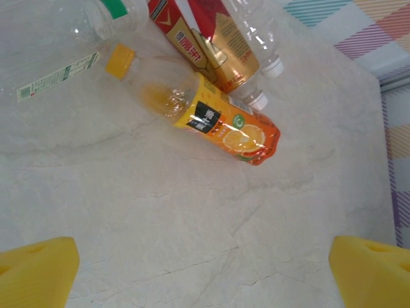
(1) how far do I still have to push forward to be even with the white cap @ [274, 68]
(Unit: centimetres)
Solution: About 31.6 centimetres, forward only.
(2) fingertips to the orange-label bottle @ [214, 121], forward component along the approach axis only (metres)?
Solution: Estimated 0.183 metres.
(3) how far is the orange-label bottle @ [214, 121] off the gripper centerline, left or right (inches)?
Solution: 0.5 inches right, more or less.
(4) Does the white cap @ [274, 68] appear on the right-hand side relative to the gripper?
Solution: yes
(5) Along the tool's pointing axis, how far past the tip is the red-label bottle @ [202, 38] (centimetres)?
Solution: Something like 23.4 centimetres.
